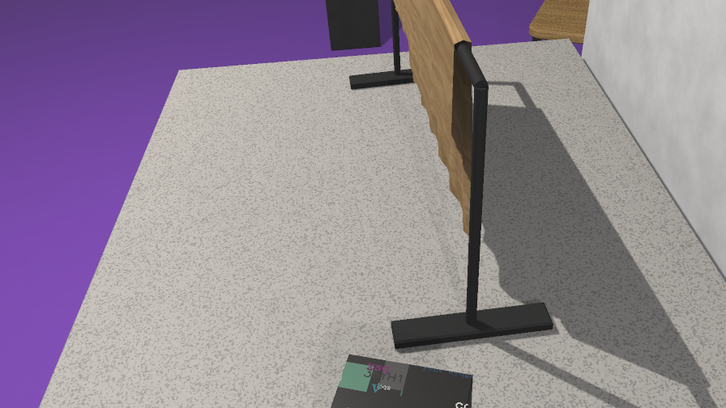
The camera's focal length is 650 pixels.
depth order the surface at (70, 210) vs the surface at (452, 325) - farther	The surface at (70, 210).
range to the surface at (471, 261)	60.0 centimeters.
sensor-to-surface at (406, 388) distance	50.2 centimeters.
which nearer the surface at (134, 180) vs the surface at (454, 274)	The surface at (454, 274).
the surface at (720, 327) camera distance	64.5 centimeters.
